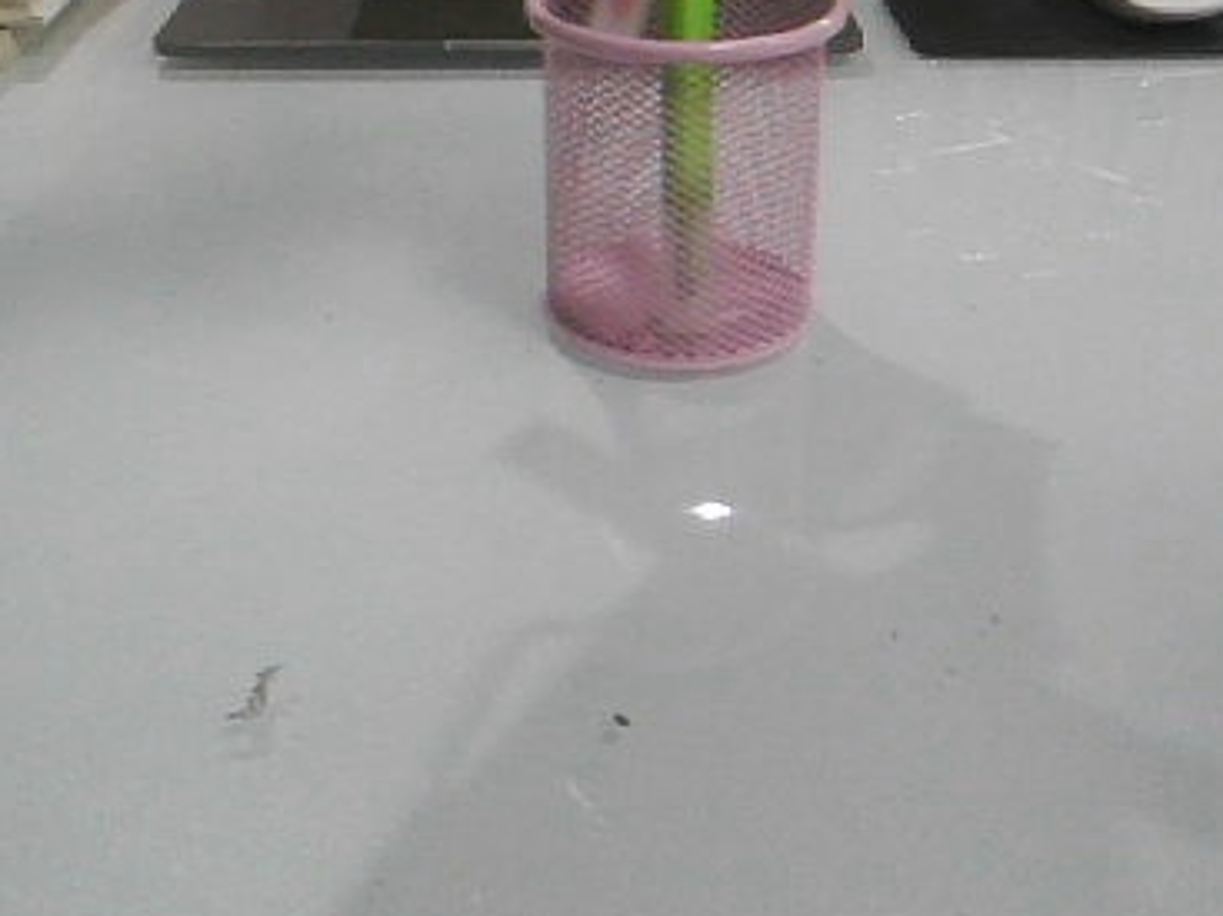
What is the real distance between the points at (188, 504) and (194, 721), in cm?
8.1
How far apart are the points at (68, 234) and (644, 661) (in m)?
0.287
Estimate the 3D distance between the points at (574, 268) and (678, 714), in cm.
15.6
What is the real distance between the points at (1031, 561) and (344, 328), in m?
0.214
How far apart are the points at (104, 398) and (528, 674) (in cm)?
16.7
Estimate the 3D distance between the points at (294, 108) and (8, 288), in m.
0.172
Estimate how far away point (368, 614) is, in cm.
37.1
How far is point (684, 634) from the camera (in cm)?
36.5
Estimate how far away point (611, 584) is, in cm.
38.2
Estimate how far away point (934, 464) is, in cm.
42.4
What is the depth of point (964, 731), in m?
0.336
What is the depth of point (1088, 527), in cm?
39.8
